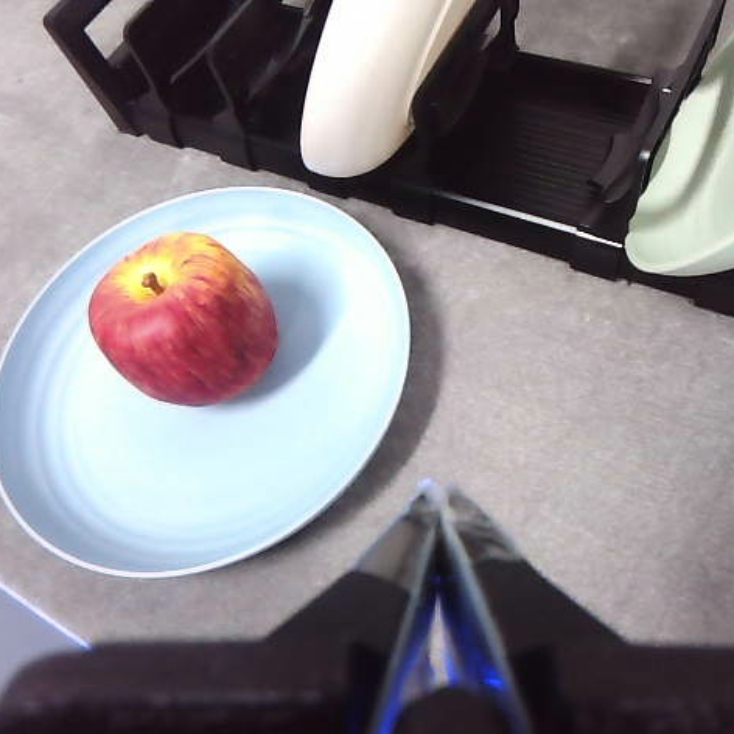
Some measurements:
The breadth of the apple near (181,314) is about 0.074 m.
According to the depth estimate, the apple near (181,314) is 0.277 m from the camera.
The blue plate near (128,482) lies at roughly 0.319 m from the camera.
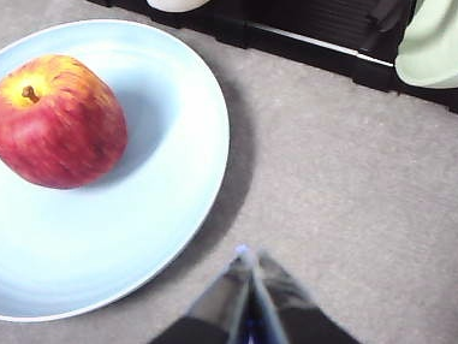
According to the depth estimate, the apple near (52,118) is 0.277 m from the camera.
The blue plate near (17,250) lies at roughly 0.318 m from the camera.
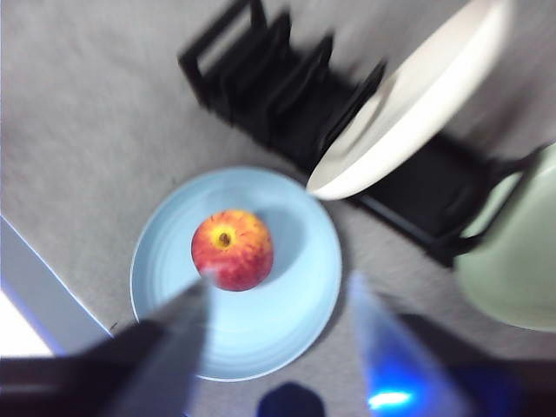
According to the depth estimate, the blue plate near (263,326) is 0.368 m from the camera.
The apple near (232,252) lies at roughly 0.325 m from the camera.
